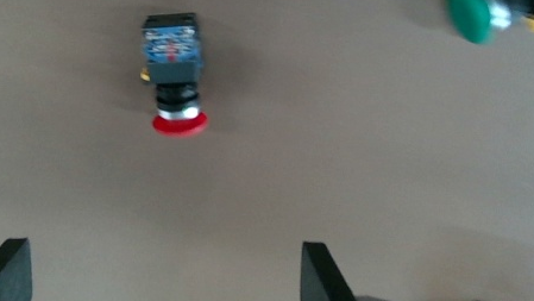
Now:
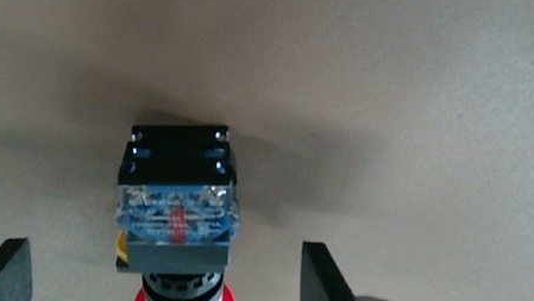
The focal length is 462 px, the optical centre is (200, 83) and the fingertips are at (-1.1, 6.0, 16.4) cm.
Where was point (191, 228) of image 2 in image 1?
[177, 52]
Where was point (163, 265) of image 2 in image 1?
[165, 77]
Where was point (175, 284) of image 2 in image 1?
[171, 90]
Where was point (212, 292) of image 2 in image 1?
[191, 98]
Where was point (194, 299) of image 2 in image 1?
[181, 99]
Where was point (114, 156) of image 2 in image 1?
[139, 28]
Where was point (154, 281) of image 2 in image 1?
[161, 91]
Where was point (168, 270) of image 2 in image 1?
[167, 80]
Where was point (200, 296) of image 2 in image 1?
[184, 98]
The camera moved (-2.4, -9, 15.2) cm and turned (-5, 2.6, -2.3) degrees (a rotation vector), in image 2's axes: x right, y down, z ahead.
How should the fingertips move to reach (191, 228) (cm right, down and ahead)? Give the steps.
In image 1: (177, 52)
Lens distortion: small
With the camera's turn undone = (177, 52) rotated by (5, -2.6, 2.3) degrees = (158, 10)
Disparity in y = 10 - 228 = -218 px
Pixels from centre = 10 - 83 = -73 px
Depth = (focal length * move down - pixels from centre * move ahead) / disparity = (462 * (-9) - (-73) * 15.2) / (-218) = (-4158 - (-1109.6)) / (-218) = -3048.4 / (-218) = 14.0 cm
Right of the camera = (x - centre x) * depth / focal length = (191 - 200) * 14.0 / 462 = -0.3 cm
Down from the camera = (y - centre y) * depth / focal length = (228 - 83) * 14.0 / 462 = 4.4 cm
Offset = (right, down, depth) - fingertips = (-0.3, 4.4, 14.0) - (-1.1, 6.0, 16.4) = (0.8, -1.6, -2.4) cm
Between the fingers? no
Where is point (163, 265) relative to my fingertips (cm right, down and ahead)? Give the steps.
In image 1: (165, 77)
Lens distortion: small
With the camera's turn undone = (165, 77) rotated by (5, -2.6, 2.3) degrees = (145, 35)
Disparity in y = 35 - 265 = -230 px
Pixels from centre = 35 - 83 = -48 px
Depth = (focal length * move down - pixels from centre * move ahead) / disparity = (462 * (-9) - (-48) * 15.2) / (-230) = (-4158 - (-729.6)) / (-230) = -3428.4 / (-230) = 14.9 cm
Right of the camera = (x - centre x) * depth / focal length = (163 - 200) * 14.9 / 462 = -1.2 cm
Down from the camera = (y - centre y) * depth / focal length = (265 - 83) * 14.9 / 462 = 5.9 cm
Offset = (right, down, depth) - fingertips = (-1.2, 5.9, 14.9) - (-1.1, 6.0, 16.4) = (-0.1, -0.1, -1.5) cm
Between the fingers? yes
